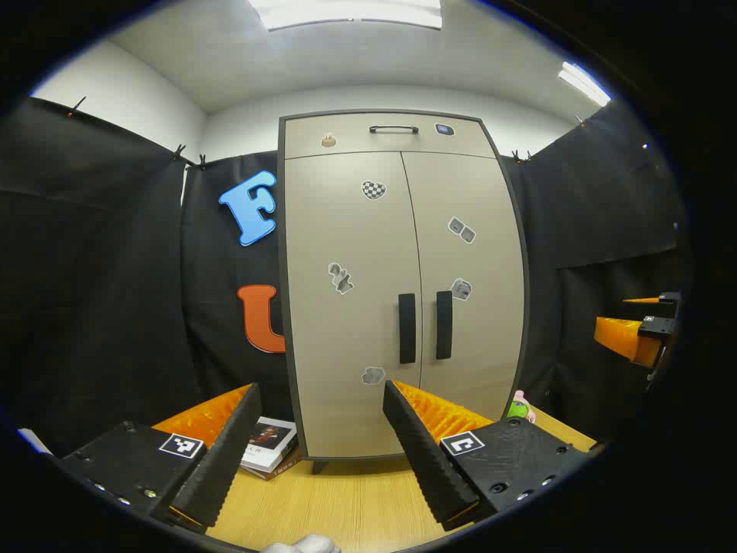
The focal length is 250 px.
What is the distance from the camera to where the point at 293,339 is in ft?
1.447

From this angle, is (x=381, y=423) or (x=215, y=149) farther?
(x=215, y=149)

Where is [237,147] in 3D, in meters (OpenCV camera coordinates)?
(-0.815, -0.991, 1.240)

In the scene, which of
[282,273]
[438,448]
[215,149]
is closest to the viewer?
[438,448]

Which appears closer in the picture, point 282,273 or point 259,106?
point 282,273

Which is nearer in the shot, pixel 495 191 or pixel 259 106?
pixel 495 191

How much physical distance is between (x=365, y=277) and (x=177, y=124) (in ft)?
5.884

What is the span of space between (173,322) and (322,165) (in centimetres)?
83.2

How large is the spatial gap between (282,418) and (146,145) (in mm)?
1423

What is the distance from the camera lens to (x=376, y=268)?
0.464 metres

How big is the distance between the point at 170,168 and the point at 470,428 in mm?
1194

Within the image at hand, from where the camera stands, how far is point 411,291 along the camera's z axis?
1.541 ft

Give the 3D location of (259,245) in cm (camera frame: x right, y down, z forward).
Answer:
(-43.6, -14.5, 90.9)

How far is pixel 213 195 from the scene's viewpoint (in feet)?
2.881

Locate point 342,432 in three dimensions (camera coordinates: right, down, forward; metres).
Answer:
(-0.041, 0.402, 0.454)

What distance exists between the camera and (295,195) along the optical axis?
451 millimetres

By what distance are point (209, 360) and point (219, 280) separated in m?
0.399

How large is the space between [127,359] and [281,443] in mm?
583

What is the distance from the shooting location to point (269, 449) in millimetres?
503

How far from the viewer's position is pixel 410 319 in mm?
436

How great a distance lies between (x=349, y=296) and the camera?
17.94 inches

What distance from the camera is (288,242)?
1.457 ft

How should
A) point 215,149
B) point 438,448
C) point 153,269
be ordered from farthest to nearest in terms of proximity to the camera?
point 215,149 → point 153,269 → point 438,448
